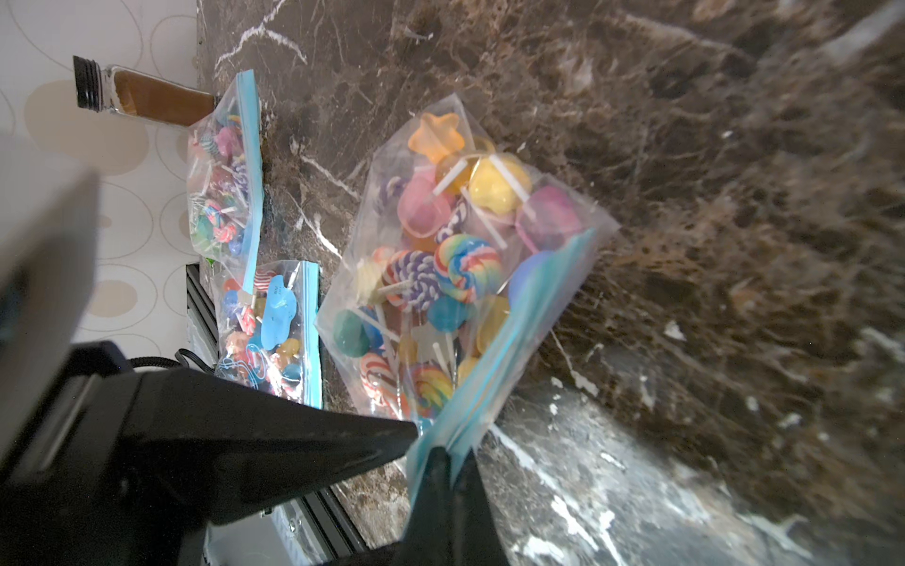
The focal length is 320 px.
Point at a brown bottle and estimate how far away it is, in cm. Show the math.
Position in the image: (118, 89)
Edge pixels: (136, 116), (145, 74)
Apparent size = √((145 − 136)² + (116 − 74)²) = 43 px
Actual size ≈ 4.0 cm
Depth = focal length × actual size / apparent size = 320 × 4.0 / 43 = 29.8 cm
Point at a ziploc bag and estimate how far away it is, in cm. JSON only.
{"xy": [224, 183], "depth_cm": 28.2}
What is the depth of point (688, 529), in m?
0.099
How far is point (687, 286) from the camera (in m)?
0.094
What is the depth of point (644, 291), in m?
0.101
